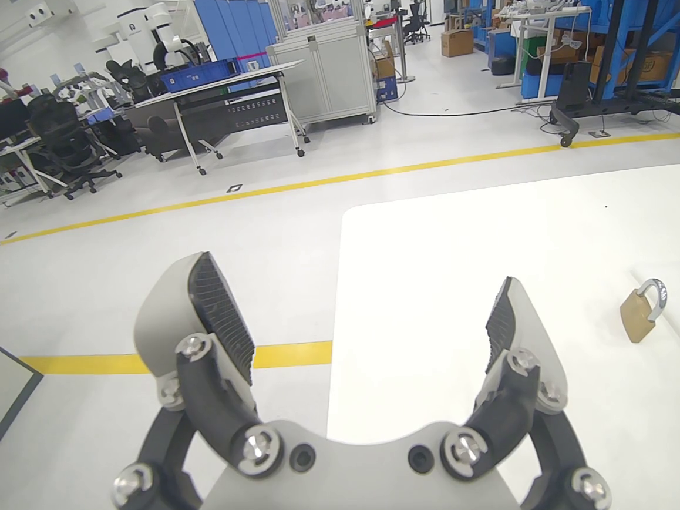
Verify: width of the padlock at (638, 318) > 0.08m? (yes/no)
no
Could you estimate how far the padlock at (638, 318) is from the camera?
The padlock at (638, 318) is at a depth of 26.3cm.
